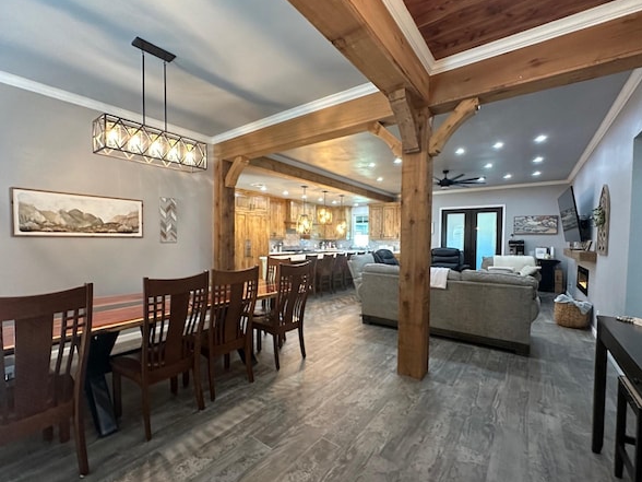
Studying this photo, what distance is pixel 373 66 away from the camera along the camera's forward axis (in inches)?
73.1

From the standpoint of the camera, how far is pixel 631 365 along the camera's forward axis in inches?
44.4

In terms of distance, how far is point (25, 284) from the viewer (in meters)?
2.91

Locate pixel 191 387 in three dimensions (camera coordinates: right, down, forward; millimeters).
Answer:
(-1123, 1278, 2536)

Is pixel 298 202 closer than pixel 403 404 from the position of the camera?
No

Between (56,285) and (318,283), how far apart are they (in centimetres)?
443

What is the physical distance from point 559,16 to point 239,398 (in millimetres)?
3578

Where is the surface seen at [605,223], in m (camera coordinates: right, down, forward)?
(3.39, -0.20, 3.34)

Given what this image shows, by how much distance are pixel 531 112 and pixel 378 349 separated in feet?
10.7

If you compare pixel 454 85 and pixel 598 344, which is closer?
pixel 598 344

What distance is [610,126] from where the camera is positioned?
11.2ft

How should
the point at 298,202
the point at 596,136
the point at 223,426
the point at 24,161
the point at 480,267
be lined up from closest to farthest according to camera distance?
the point at 223,426 → the point at 24,161 → the point at 596,136 → the point at 480,267 → the point at 298,202

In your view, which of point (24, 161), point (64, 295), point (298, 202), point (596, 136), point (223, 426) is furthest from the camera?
point (298, 202)

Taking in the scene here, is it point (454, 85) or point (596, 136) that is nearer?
point (454, 85)

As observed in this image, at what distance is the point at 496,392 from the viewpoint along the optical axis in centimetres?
237

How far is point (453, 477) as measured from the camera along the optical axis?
152cm

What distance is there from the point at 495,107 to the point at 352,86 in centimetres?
165

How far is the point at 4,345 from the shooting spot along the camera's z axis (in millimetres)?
1571

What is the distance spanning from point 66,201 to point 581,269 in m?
7.57

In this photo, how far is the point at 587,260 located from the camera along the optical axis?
405 centimetres

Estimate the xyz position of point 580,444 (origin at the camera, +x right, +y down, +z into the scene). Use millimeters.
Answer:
(1630, 1277, 1724)

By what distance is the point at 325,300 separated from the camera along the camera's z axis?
6.14m

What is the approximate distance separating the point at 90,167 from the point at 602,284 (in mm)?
6161
